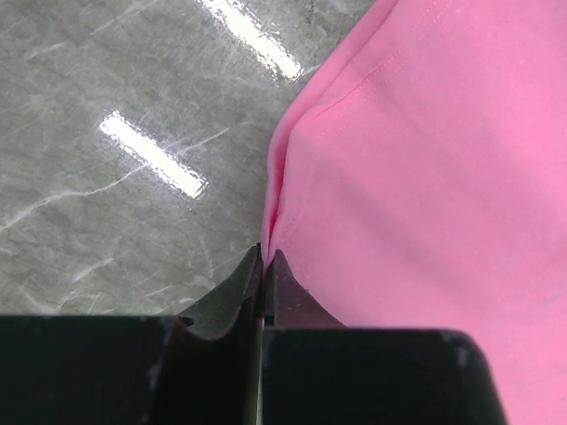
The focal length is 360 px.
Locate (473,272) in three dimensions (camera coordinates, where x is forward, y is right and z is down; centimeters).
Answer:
(22.4, 11.8, 3.7)

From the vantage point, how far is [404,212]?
20.9 cm

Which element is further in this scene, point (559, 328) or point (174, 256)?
point (559, 328)

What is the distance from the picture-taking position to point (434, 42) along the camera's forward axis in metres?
0.185

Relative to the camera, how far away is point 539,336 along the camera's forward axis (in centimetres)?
24.1

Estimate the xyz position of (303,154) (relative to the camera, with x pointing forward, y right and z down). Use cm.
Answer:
(19.5, 1.1, -3.1)

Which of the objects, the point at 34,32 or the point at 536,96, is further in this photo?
the point at 536,96

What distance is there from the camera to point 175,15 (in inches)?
6.81

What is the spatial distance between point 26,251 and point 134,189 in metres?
0.071

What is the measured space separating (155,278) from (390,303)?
0.467ft

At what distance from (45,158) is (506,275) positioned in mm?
275

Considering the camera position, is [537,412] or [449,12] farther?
[537,412]

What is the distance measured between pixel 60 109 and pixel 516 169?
0.248 meters

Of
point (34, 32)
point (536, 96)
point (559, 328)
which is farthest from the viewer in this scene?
point (559, 328)

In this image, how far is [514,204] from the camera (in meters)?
0.213

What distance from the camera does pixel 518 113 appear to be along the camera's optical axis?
0.198 metres

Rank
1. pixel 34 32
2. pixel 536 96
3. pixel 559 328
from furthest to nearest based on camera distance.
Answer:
pixel 559 328
pixel 536 96
pixel 34 32

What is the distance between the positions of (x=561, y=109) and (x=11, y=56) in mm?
286

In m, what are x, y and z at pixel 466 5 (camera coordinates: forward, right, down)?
(0.181, 0.092, -0.104)

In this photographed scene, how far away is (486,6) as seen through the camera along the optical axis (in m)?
0.182

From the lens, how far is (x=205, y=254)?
20.8 cm

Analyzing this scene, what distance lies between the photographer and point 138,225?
0.200m

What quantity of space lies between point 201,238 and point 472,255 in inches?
6.42
